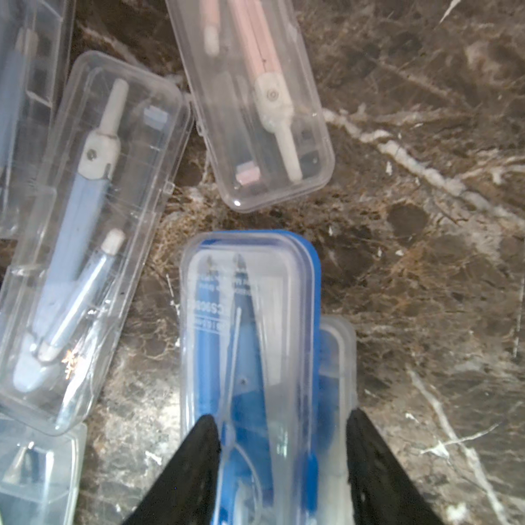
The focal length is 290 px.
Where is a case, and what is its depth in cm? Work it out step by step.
Location: (121, 130)
Opposite edges: (27, 423), (141, 69)
Apparent span = √((141 − 27)² + (423 − 69)²) = 372 px
Actual span ≈ 14.5 cm
Distance = focal length × actual span / apparent span = 290 × 14.5 / 372 = 11.3 cm
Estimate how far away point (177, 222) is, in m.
0.13
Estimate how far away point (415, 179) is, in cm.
12.1
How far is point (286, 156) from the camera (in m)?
0.11
